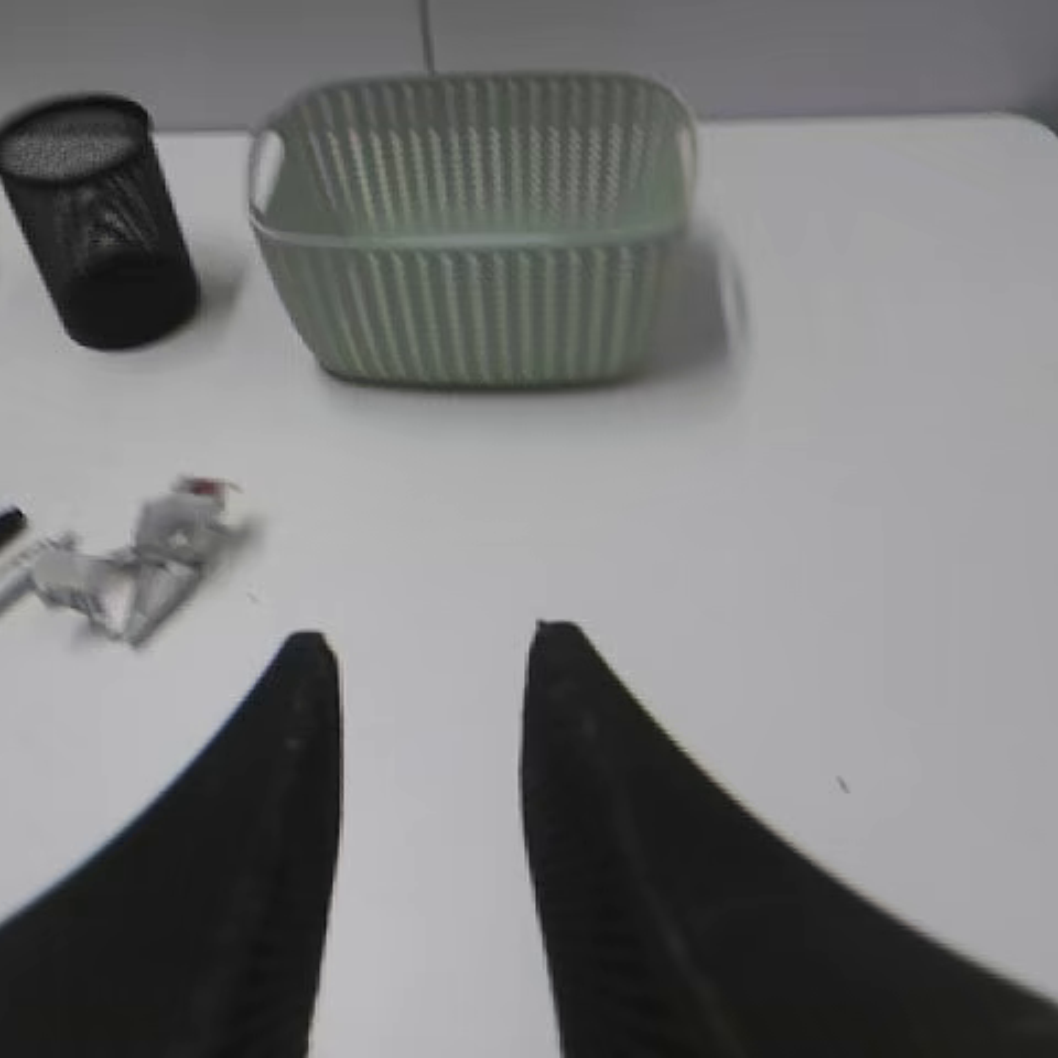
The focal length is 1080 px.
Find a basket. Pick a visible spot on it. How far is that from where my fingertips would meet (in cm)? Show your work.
Where the fingertips would meet: at (435, 715), depth ~ 12.1 cm
Basket: at (532, 219), depth ~ 60.7 cm
Forward = object depth - fingertip depth = 60.7 - 12.1 = 48.6 cm
Right of the fingertips ~ 5.0 cm
Down from the fingertips ~ -17.6 cm
Total distance = sqrt(forward**2 + right**2 + down**2) = sqrt(48.6**2 + 5.0**2 + (-17.6)**2) = 51.9 cm
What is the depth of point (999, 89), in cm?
64.8
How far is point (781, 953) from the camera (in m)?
0.064
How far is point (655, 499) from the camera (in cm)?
47.0
